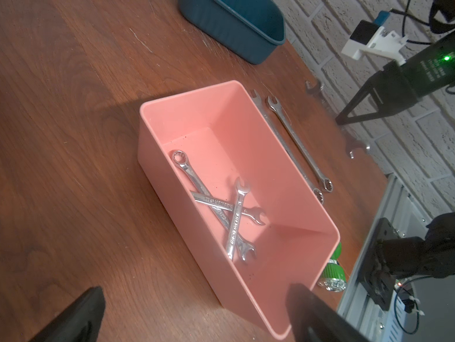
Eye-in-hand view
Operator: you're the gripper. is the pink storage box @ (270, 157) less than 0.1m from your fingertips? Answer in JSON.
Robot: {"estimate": false}
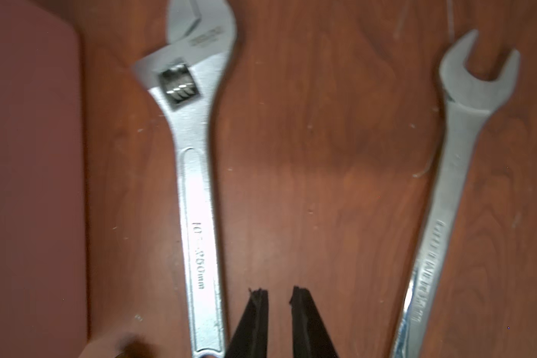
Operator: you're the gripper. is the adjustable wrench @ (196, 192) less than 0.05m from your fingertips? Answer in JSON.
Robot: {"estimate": false}
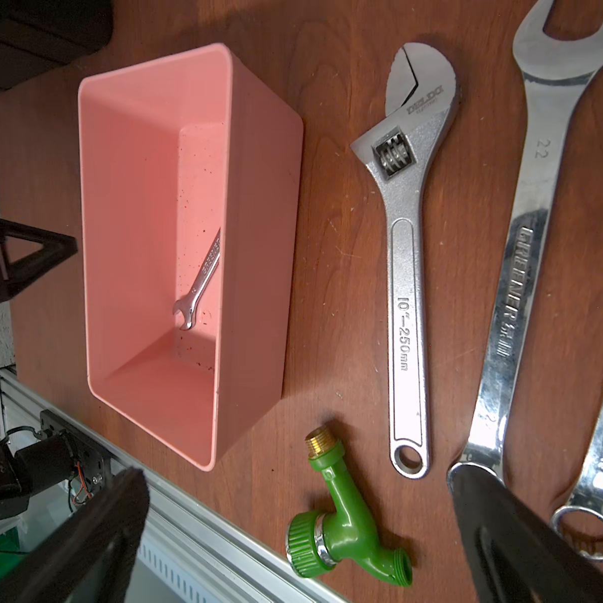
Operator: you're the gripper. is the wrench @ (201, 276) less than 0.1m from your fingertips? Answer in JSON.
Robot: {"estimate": false}
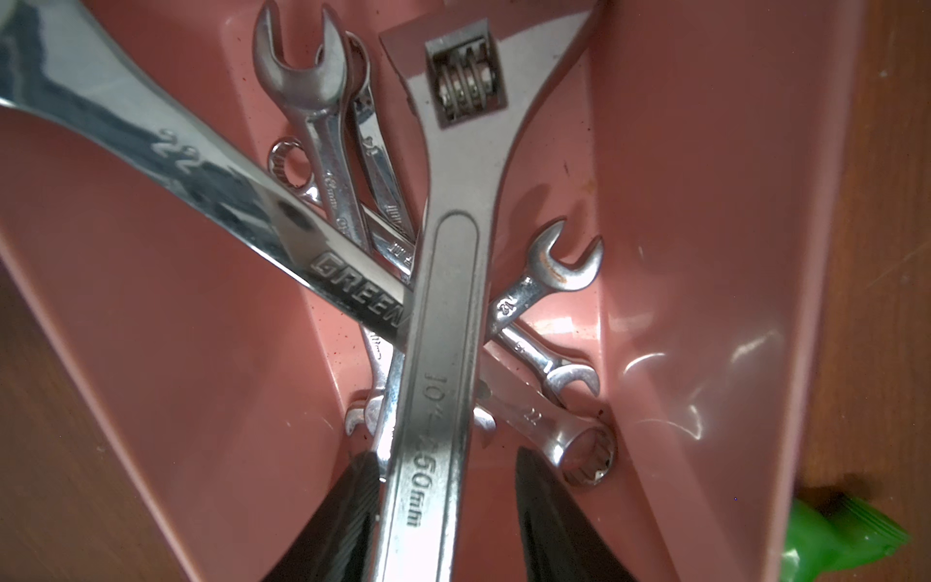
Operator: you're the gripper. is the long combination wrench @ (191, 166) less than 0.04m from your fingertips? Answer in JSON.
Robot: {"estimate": false}
